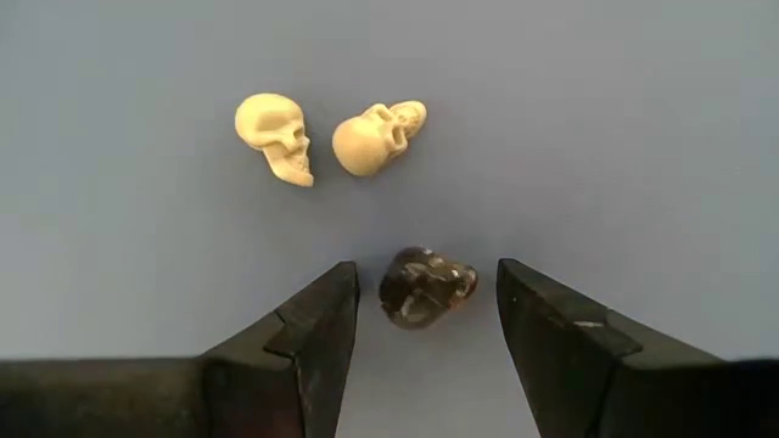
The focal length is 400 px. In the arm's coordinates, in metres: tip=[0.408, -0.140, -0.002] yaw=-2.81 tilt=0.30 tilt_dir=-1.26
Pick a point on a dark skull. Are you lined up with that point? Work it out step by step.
Dark skull: at (426, 288)
Going straight down, the gripper lands at: (425, 284)
Error right in the image: about -0.001 m
Error up in the image: about 0.001 m
Image right, in the arm's axes = (cos(yaw), sin(yaw)) = (cos(-2.81), sin(-2.81)) = (-0.946, -0.326)
Image up, in the arm's axes = (-sin(yaw), cos(yaw)) = (0.326, -0.946)
Move = error right * image right + error up * image up = -0.001 * (-0.946, -0.326) + 0.001 * (0.326, -0.946) = (0.001, -0.001) m
Goal = tip + move = (0.408, -0.140) + (0.001, -0.001) = (0.409, -0.141) m
Length of the move = sqrt(0.001^2 + (-0.001)^2) = 0.001 m
Lined up (within 0.02 m)? 0.001 < 0.02, so yes
